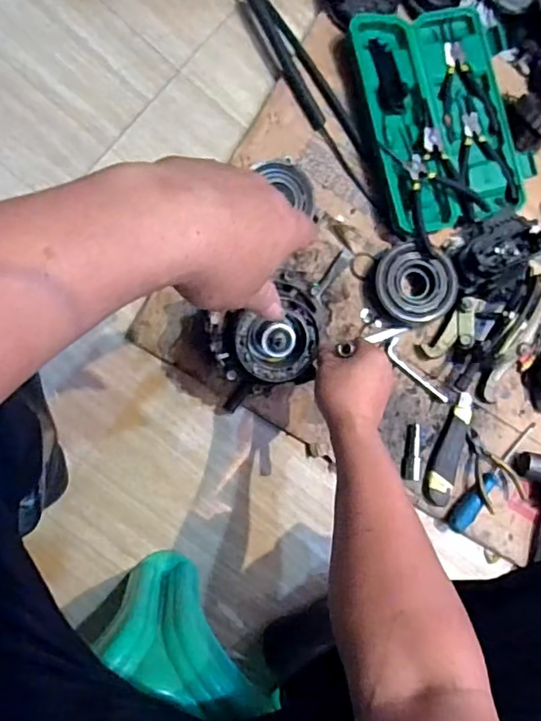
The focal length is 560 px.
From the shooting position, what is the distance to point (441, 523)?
0.780 metres

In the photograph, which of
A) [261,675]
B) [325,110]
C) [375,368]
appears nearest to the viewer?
[375,368]

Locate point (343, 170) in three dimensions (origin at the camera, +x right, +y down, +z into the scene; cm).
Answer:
(10.0, -25.8, 79.7)

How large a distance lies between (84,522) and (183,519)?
0.126 metres

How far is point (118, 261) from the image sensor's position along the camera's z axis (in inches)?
9.02

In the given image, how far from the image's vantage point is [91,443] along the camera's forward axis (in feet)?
2.339

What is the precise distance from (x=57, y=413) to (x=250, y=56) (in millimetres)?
541

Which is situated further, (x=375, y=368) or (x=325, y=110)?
(x=325, y=110)

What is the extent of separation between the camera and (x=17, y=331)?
20.8 centimetres

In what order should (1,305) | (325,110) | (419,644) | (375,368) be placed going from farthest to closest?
1. (325,110)
2. (375,368)
3. (419,644)
4. (1,305)

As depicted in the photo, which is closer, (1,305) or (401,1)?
(1,305)

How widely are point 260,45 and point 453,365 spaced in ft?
1.668

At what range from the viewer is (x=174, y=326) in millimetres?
737

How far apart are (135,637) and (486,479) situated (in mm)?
520

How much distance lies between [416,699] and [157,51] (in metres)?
0.812

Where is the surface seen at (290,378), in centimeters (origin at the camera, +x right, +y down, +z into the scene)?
(2.1, 2.1, 59.4)

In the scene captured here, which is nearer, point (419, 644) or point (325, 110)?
point (419, 644)

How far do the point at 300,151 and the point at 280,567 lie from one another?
22.18 inches

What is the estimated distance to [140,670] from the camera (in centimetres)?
50.2

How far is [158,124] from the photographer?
0.780 meters

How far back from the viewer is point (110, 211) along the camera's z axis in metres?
0.228

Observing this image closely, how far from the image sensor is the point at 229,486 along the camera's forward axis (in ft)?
2.421

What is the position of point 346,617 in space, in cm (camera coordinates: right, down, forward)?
(5.7, 19.2, 39.9)
